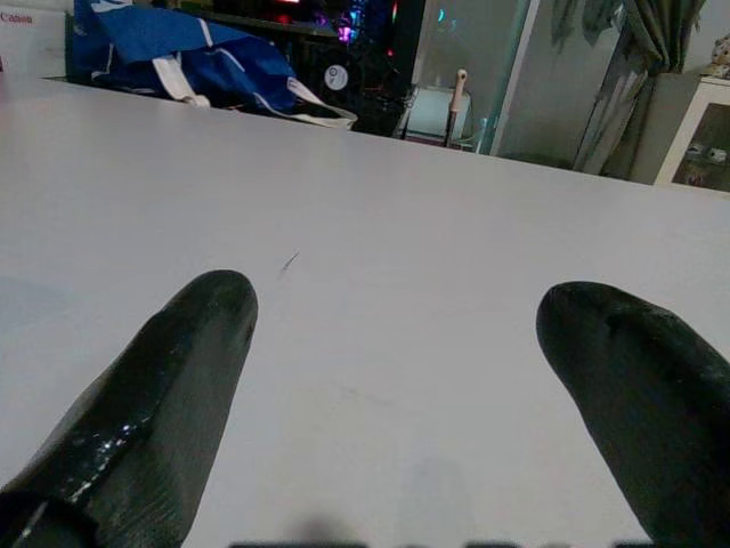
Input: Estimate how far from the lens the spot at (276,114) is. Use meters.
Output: 0.811 meters
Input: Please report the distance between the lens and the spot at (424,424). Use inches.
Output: 7.0 inches
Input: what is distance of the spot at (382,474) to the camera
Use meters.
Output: 0.154 meters
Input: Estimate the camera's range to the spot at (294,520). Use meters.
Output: 0.136 meters
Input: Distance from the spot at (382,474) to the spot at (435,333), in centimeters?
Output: 9.2 centimeters
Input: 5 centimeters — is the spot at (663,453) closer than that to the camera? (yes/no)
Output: no
